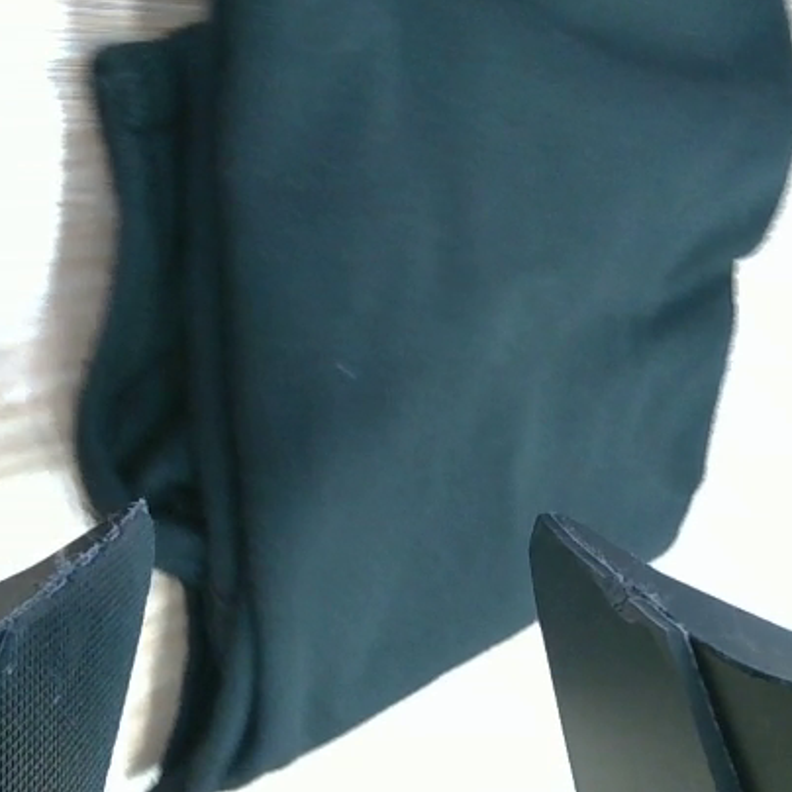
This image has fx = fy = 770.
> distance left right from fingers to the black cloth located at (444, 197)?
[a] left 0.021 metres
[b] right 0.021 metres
[b] right 0.021 metres
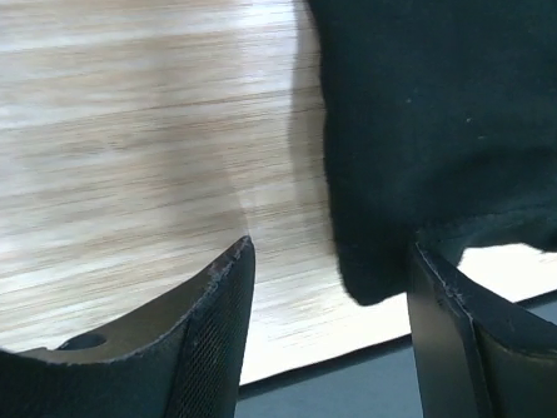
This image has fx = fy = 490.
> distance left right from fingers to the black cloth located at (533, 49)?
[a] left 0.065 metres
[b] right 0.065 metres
[b] right 0.065 metres
